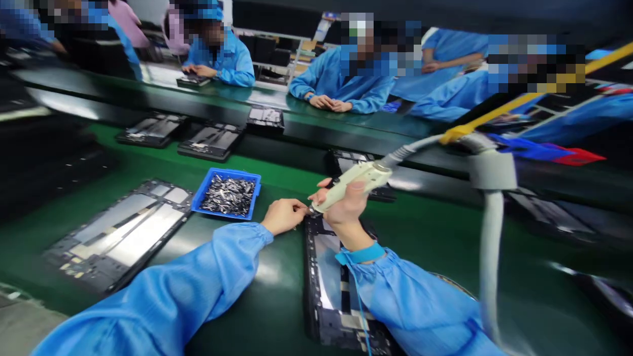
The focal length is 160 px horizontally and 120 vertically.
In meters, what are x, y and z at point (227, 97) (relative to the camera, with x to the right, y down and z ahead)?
(-0.588, -0.761, 0.976)

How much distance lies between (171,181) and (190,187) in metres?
0.058

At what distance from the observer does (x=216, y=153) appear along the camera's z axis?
44.0 cm

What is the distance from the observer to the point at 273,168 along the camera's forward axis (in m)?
0.515

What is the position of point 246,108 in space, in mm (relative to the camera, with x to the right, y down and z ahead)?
(-318, -444, 701)

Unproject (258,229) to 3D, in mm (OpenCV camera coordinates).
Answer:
(-92, 116, 256)

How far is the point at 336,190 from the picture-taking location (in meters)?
0.282

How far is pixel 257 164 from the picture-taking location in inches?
19.36

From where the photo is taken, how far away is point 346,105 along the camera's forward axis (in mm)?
1028

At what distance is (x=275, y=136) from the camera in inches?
26.02

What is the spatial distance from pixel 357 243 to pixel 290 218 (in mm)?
109

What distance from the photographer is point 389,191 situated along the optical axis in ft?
1.897

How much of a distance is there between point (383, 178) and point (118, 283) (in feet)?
1.375

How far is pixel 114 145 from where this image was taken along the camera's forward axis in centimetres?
28.6

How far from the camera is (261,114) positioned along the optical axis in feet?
2.252

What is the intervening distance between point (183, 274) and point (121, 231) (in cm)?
18.2

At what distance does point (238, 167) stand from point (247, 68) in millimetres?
1001

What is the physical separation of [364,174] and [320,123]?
943 mm
